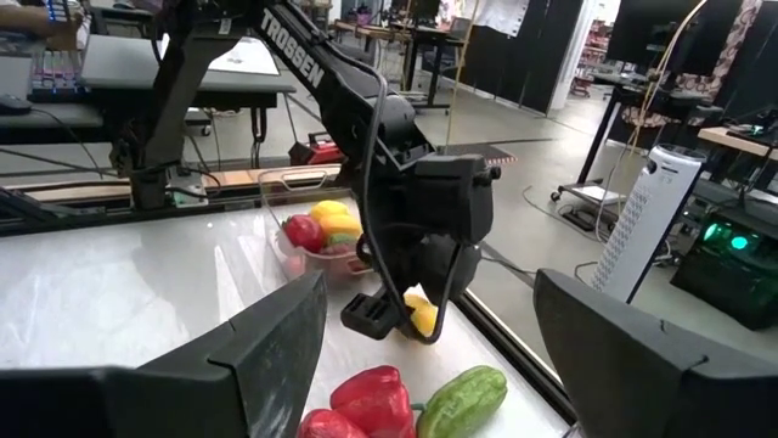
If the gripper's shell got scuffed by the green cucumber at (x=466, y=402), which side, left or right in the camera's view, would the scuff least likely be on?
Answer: Left
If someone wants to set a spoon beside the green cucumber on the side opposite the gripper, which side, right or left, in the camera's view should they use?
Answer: Right
